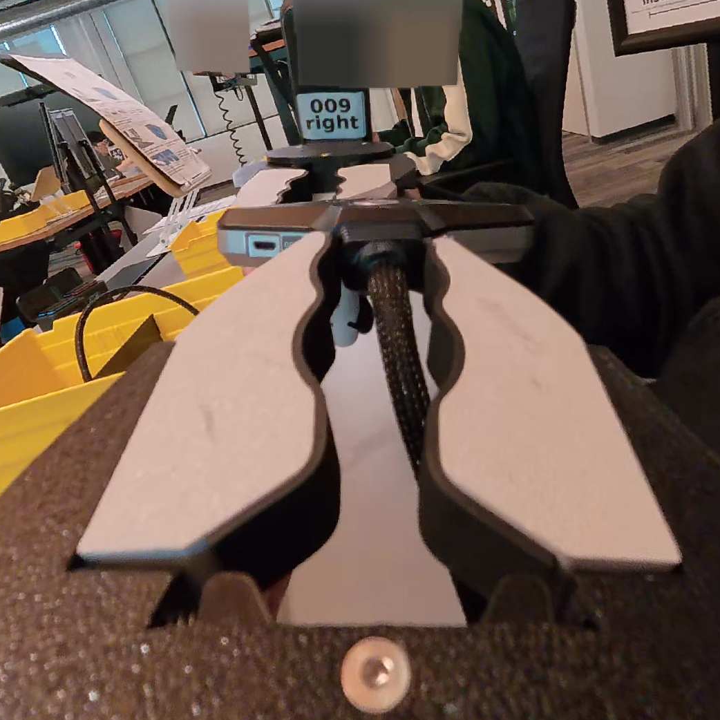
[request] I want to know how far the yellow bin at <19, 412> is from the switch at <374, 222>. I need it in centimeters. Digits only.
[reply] 41.4
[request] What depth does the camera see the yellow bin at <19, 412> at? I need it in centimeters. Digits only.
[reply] 44.8
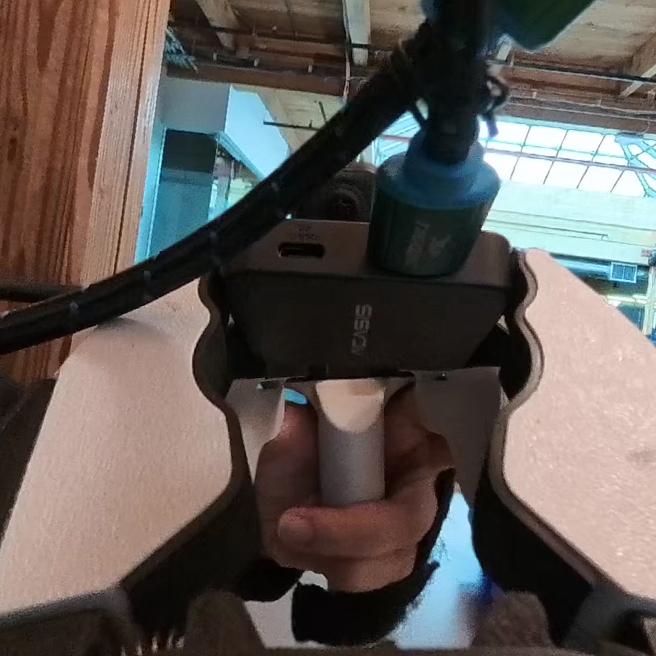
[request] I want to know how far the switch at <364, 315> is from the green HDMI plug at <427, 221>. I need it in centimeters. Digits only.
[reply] 3.0
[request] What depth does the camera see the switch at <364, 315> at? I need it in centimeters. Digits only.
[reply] 12.0
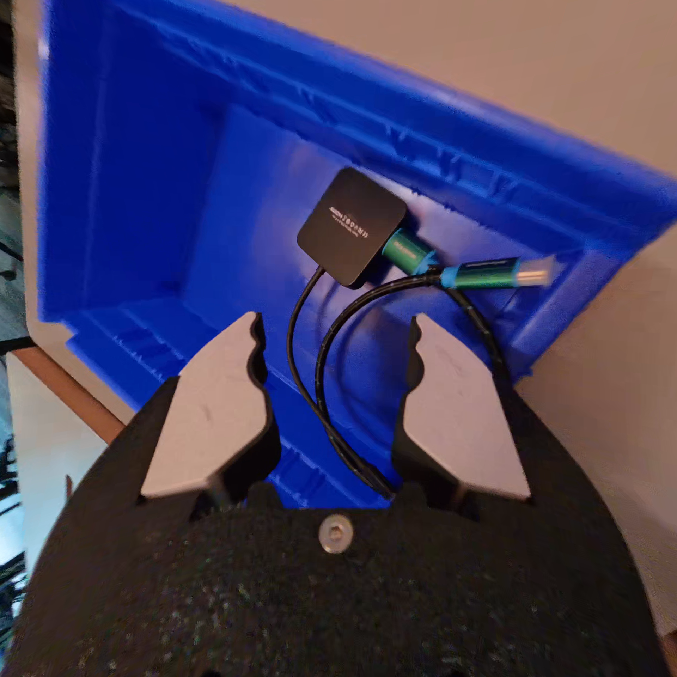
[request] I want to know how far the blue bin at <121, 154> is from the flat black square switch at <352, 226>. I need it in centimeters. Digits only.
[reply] 17.1
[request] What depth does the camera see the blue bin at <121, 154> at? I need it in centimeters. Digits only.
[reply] 19.8
